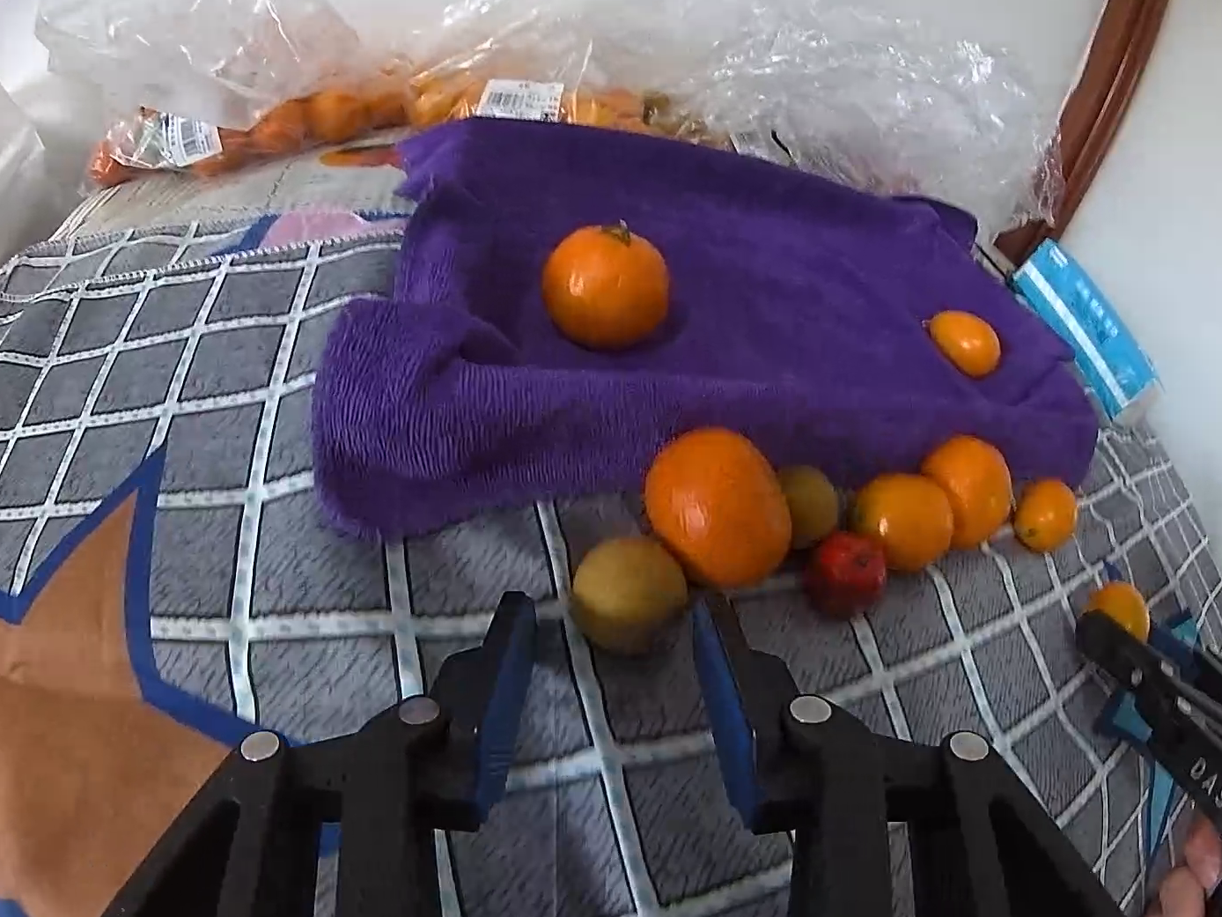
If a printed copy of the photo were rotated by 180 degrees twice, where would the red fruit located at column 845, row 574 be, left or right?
Right
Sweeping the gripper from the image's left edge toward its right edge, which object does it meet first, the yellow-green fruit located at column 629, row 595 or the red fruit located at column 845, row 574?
The yellow-green fruit
